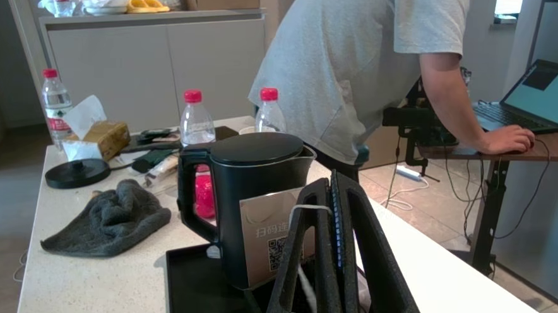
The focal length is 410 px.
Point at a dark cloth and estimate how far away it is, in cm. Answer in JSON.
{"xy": [123, 215], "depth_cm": 72.8}
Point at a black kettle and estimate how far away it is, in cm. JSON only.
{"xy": [258, 162], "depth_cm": 47.6}
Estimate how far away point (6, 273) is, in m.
2.076
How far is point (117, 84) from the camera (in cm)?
204.1
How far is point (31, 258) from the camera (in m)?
0.657
